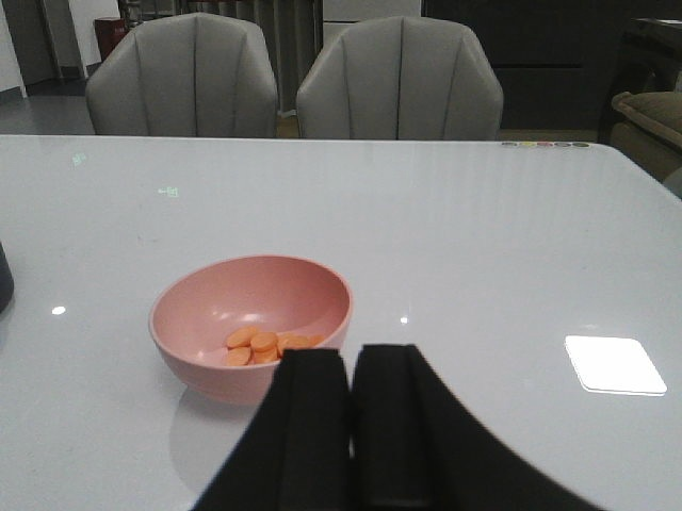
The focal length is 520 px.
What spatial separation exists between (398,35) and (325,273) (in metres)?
1.047

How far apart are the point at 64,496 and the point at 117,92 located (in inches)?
47.58

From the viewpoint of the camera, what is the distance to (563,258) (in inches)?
20.67

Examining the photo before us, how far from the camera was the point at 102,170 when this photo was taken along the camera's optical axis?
30.70 inches

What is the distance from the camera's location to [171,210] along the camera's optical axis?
646 millimetres

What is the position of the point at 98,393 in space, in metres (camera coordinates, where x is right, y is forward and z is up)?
(-0.164, 0.361, -0.103)

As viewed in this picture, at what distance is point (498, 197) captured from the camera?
67.0cm

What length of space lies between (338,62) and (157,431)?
1.084 m

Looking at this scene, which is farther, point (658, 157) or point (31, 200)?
point (658, 157)

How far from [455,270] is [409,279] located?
1.91 inches

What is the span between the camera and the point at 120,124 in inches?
52.28

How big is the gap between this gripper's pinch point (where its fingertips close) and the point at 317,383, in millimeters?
23

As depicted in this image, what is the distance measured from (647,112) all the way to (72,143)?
4.533ft

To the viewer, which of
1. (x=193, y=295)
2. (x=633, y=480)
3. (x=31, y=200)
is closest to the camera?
(x=633, y=480)

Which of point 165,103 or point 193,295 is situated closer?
point 193,295

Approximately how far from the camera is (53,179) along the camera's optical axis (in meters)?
0.749

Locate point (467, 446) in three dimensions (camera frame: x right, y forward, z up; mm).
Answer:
(19, 78, -30)

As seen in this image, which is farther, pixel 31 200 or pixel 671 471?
pixel 31 200

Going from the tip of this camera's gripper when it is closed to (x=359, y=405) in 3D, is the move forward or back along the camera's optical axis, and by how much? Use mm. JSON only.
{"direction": "back", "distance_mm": 25}

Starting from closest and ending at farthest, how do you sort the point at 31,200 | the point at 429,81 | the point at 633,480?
the point at 633,480, the point at 31,200, the point at 429,81

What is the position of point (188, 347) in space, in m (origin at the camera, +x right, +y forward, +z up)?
(-0.108, 0.378, -0.075)

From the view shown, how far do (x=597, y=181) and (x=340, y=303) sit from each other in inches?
19.51

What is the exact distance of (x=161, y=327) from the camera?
35.7 cm

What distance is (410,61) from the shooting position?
127.7 cm

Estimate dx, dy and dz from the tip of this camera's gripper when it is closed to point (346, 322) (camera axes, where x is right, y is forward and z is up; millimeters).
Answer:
(3, 222, -19)

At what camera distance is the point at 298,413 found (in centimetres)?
8.8

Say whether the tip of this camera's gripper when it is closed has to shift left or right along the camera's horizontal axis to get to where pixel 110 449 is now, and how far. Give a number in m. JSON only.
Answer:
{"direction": "left", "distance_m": 0.140}
